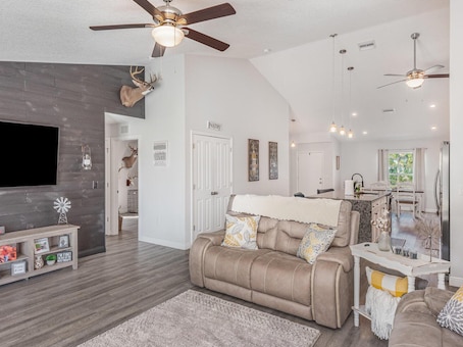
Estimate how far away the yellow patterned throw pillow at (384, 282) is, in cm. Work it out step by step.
Edges: (366, 275), (408, 287)
True size ≈ 35.9 cm
Size in pixels = √((408 − 366)² + (287 − 275)²) = 44 px
Focal length ≈ 300 px
Depth = focal length × true size / size in pixels = 300 × 35.9 / 44 = 244.8 cm
